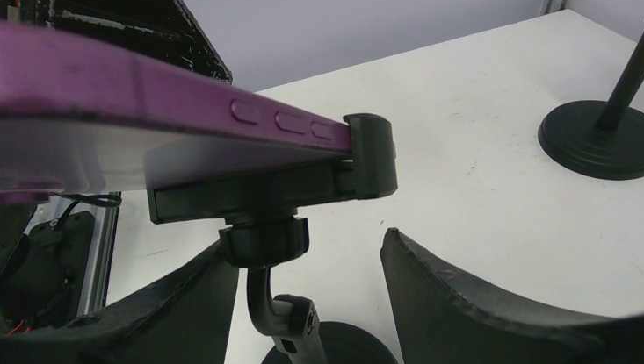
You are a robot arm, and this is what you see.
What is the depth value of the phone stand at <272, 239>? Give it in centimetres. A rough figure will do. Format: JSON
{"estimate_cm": 11}
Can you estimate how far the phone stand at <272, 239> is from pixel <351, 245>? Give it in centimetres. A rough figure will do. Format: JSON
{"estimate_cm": 25}
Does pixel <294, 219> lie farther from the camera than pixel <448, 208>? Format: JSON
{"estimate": false}
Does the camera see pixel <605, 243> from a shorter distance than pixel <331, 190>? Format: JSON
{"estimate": false}
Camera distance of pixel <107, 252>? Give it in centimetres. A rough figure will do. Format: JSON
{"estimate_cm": 39}
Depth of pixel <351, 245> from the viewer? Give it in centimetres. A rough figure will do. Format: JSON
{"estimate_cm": 35}
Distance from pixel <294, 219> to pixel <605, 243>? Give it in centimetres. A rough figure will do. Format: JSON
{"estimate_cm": 33}
